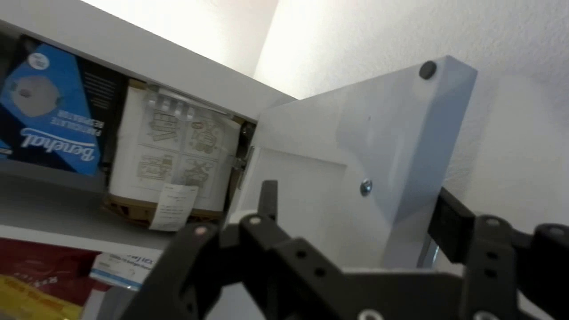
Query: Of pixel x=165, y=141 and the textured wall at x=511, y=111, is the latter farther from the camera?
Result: nope
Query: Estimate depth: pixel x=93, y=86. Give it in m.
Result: Maybe 0.467m.
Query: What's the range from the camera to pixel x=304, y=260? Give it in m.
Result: Looks like 0.091m.
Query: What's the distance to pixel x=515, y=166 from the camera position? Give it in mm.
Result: It's roughly 253mm from the lens.
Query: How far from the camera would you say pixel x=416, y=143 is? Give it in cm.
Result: 14.6cm from the camera.
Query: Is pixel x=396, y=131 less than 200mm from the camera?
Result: yep
